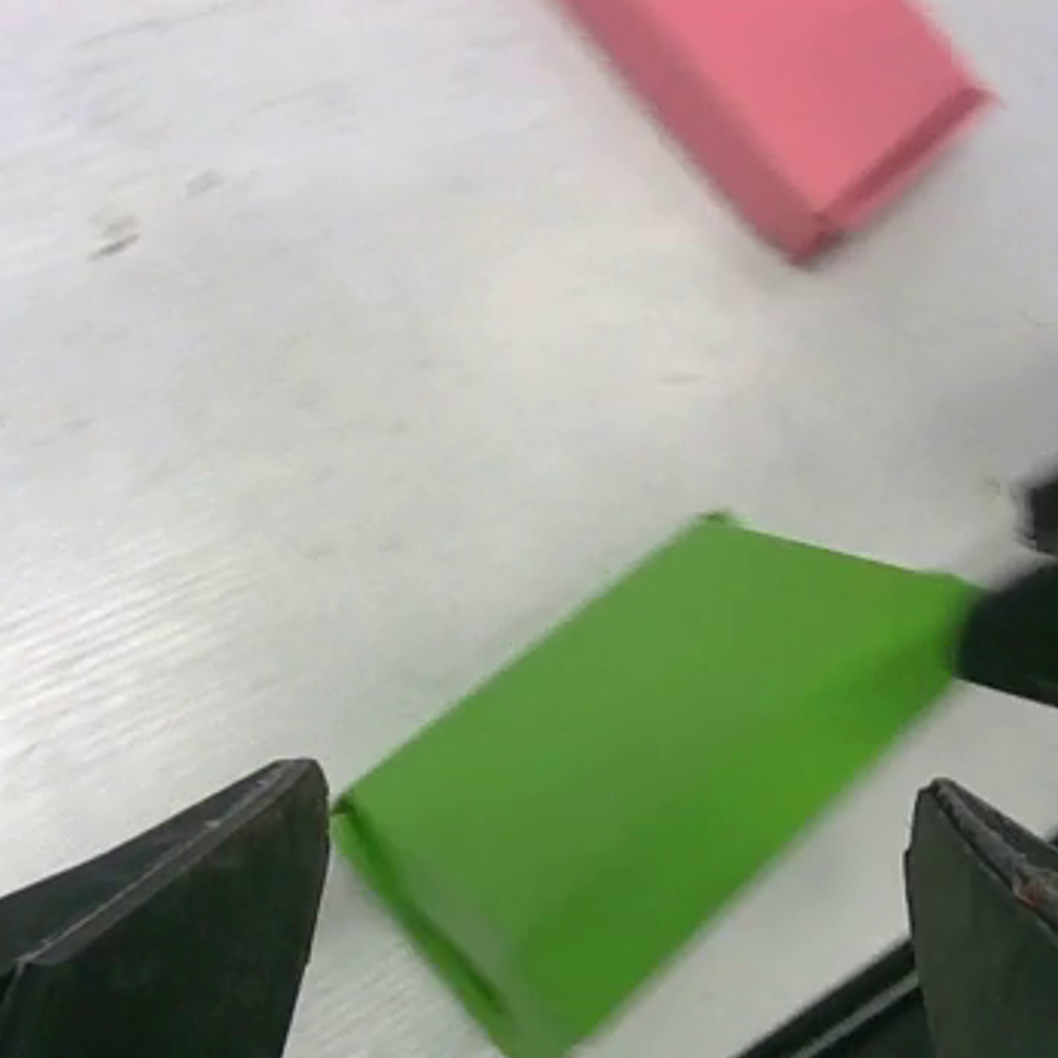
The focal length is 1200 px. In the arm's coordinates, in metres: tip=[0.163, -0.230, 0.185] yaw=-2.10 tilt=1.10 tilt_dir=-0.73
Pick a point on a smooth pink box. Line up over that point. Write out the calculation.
Smooth pink box: at (769, 38)
Spot straight below the gripper: (441, 822)
Gap right in the picture: about 0.090 m
Gap up in the picture: about 0.225 m
Picture right, in the arm's axes = (cos(yaw), sin(yaw)) = (cos(-2.10), sin(-2.10)) = (-0.505, -0.863)
Picture up, in the arm's axes = (-sin(yaw), cos(yaw)) = (0.863, -0.505)
Move = gap right * picture right + gap up * picture up = 0.090 * (-0.505, -0.863) + 0.225 * (0.863, -0.505) = (0.149, -0.191) m
Goal = tip + move = (0.163, -0.230) + (0.149, -0.191) = (0.312, -0.421) m
Distance to move = sqrt(0.149^2 + (-0.191)^2) = 0.242 m
Lined up before moving (within 0.02 m)? 0.242 >= 0.02, so no
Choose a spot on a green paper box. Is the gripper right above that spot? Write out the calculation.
Green paper box: at (586, 806)
Spot straight below the gripper: (441, 822)
Gap right in the picture: about 0.024 m
Gap up in the picture: about 0.003 m
Picture right, in the arm's axes = (cos(yaw), sin(yaw)) = (cos(-2.10), sin(-2.10)) = (-0.505, -0.863)
Picture up, in the arm's axes = (-sin(yaw), cos(yaw)) = (0.863, -0.505)
Move = gap right * picture right + gap up * picture up = 0.024 * (-0.505, -0.863) + 0.003 * (0.863, -0.505) = (-0.010, -0.022) m
Goal = tip + move = (0.163, -0.230) + (-0.010, -0.022) = (0.153, -0.252) m
Distance to move = sqrt((-0.010)^2 + (-0.022)^2) = 0.024 m
Lined up (within 0.02 m)? 0.024 >= 0.02, so no
